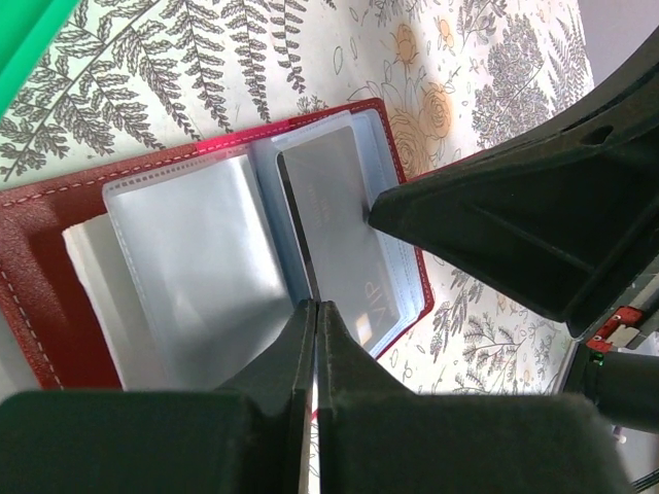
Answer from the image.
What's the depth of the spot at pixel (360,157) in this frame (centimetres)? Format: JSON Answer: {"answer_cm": 17.8}
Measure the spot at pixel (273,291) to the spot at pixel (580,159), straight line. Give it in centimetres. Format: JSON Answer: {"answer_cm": 10.3}
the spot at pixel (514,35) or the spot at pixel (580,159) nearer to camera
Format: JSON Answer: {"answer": "spot at pixel (580,159)"}
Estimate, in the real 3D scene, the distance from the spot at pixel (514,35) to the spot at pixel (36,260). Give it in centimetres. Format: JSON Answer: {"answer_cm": 33.8}
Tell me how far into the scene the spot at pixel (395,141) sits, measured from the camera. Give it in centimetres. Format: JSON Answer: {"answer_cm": 21.2}
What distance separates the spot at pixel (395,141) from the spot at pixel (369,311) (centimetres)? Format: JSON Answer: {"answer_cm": 8.6}
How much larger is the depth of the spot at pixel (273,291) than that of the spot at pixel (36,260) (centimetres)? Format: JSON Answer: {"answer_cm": 4.0}
